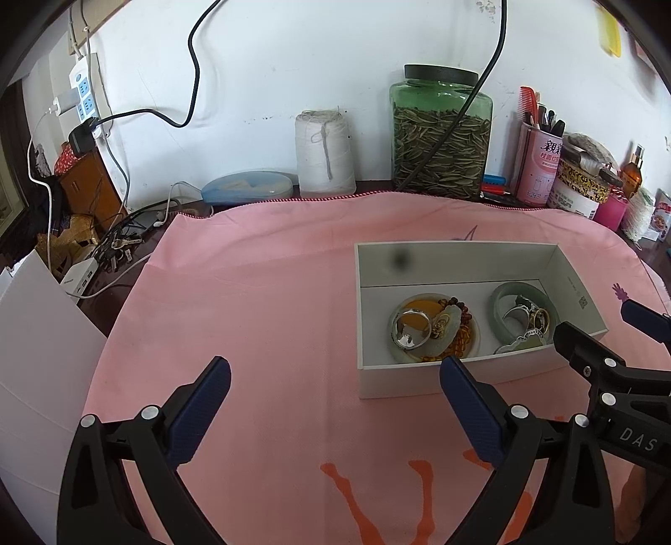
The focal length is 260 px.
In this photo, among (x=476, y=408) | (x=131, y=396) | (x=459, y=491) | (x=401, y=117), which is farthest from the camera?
(x=401, y=117)

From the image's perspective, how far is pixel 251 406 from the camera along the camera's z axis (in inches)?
5.99

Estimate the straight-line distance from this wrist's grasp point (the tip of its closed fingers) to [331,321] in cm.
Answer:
6.3

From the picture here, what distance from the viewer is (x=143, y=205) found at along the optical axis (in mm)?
403

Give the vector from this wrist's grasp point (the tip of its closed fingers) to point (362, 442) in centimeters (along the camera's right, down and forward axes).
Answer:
(1.6, 5.8, 0.1)

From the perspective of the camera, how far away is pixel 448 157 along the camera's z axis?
240 mm

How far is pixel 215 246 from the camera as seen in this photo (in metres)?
0.264

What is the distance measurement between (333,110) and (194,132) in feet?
0.710

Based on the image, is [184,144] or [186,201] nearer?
[184,144]

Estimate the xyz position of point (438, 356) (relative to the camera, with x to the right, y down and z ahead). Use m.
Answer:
(0.064, 0.045, 0.149)

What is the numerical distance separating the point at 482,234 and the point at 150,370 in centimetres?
34.5

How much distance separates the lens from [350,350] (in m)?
0.175

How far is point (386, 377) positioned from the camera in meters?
0.123

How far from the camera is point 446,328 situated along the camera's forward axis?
15.0 centimetres

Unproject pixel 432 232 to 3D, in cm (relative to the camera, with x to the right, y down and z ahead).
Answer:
(9.7, -5.3, 24.4)

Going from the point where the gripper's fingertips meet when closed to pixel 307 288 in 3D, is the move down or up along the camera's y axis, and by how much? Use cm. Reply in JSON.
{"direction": "up", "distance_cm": 3.2}

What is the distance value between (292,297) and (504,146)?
14.39 inches

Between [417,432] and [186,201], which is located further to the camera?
[186,201]

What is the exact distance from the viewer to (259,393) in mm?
158

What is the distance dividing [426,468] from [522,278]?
18.2 centimetres

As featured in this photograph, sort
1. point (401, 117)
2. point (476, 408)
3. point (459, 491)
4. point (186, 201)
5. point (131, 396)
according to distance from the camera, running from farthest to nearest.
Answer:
point (186, 201) > point (401, 117) > point (131, 396) > point (459, 491) > point (476, 408)

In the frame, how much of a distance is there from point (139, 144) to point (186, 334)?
0.380 metres

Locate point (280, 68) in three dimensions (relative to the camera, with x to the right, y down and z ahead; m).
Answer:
(-0.072, -0.278, 0.240)

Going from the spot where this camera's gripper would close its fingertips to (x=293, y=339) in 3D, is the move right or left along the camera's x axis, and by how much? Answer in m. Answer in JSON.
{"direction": "left", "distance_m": 0.031}

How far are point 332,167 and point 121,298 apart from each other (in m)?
0.319

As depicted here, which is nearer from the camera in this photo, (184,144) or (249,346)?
(249,346)

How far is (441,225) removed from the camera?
241 millimetres
